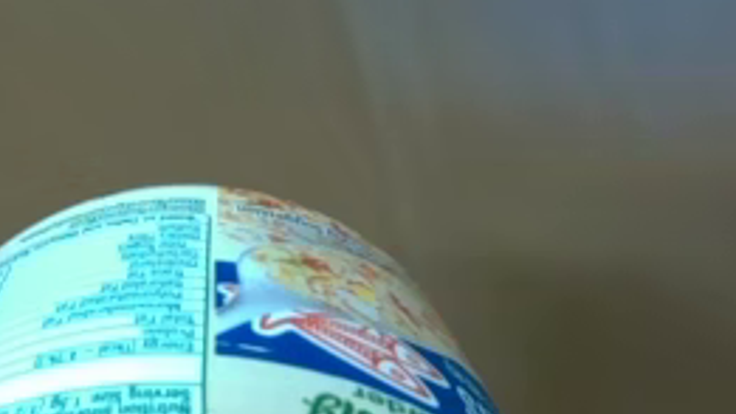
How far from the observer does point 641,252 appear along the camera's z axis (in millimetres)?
200

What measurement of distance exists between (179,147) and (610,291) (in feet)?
0.37

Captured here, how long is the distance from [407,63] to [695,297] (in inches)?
2.99

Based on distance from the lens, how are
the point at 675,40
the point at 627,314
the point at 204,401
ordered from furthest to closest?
the point at 627,314 > the point at 675,40 > the point at 204,401

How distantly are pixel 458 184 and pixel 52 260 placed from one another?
13.3cm

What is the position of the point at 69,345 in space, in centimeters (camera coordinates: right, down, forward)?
(-2.4, 1.1, 7.0)

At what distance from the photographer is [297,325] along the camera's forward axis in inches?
3.00

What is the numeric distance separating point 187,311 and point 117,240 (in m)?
0.02

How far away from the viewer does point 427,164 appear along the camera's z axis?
209 millimetres

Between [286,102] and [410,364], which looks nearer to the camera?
[410,364]

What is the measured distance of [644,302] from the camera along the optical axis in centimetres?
20.9

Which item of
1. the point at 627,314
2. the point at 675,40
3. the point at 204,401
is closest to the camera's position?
the point at 204,401

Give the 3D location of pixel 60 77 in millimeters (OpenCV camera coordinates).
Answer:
(-87, -37, 248)

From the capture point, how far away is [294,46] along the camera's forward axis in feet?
0.67

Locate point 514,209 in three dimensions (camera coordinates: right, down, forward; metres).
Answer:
(0.030, 0.001, 0.206)

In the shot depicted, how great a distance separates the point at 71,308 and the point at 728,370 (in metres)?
0.17

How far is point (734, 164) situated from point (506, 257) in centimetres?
5.3

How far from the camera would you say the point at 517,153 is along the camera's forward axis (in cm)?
19.7

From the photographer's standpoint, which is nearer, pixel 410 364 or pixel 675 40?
pixel 410 364

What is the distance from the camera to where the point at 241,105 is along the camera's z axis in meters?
0.22

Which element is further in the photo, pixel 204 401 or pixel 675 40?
pixel 675 40

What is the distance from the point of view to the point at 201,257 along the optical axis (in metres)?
0.08

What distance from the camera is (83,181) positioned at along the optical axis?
275 millimetres
